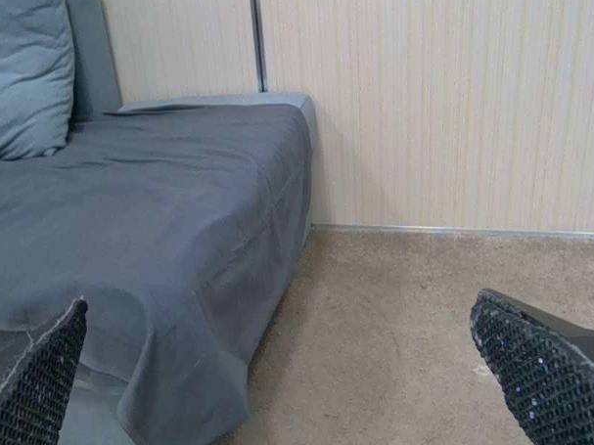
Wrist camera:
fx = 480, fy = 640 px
the surface at (563, 302) distance to camera - 983 mm
the surface at (356, 407) distance to camera - 816 mm
the surface at (312, 124) distance to camera - 1205 mm
the surface at (433, 168) distance to camera - 1196 mm
the surface at (161, 279) distance to camera - 580 mm
the surface at (191, 140) distance to camera - 983 mm
